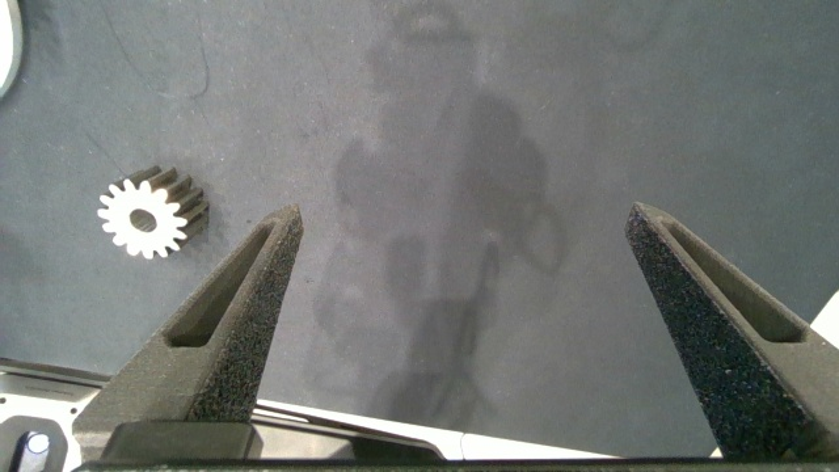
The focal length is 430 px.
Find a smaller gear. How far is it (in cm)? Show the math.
Position in the image: (155, 211)
Opposite edges: (136, 174), (172, 251)
Apparent size = √((172 - 136)² + (251 - 174)²) = 85 px
Actual size ≈ 4.9 cm
Distance from the camera = focal length · actual size / apparent size = 430 · 4.9 / 85 = 24.8 cm
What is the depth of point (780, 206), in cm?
28.3
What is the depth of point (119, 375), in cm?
7.1
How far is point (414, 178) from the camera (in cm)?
27.2
